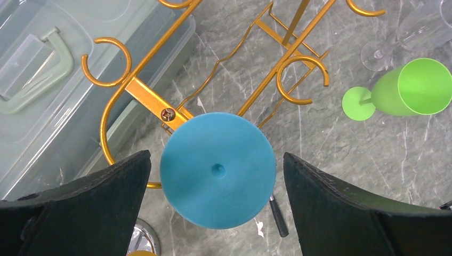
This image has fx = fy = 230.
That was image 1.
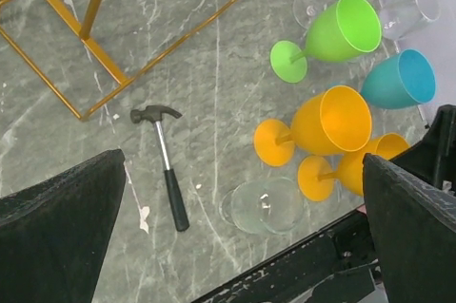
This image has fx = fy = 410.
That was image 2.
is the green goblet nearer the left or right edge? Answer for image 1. right
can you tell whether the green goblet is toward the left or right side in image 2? right
